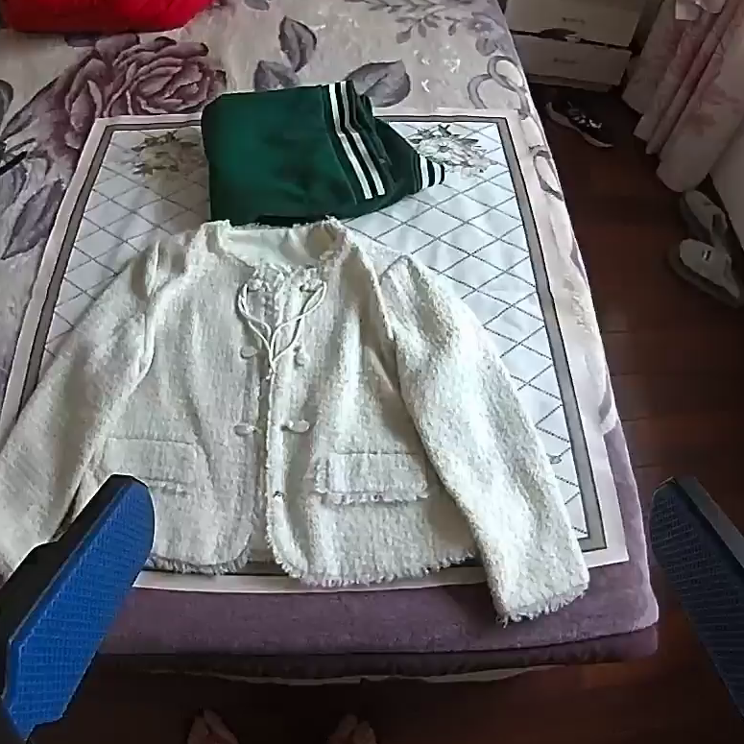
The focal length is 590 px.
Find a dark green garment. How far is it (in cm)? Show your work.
Location: (291, 154)
Endpoints: (208, 165), (408, 143)
Apparent size = sqrt((408 - 208)^2 + (165 - 143)^2) = 201 px
Real size: about 32.4 cm
Distance = focal length * real size / apparent size = 590 * 32.4 / 201 = 95.1 cm
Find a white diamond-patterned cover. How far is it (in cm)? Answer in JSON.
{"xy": [462, 228], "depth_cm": 92.7}
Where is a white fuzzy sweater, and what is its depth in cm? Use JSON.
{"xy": [301, 388], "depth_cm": 75.8}
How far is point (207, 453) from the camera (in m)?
0.69
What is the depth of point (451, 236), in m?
0.92
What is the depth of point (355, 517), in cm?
66.5
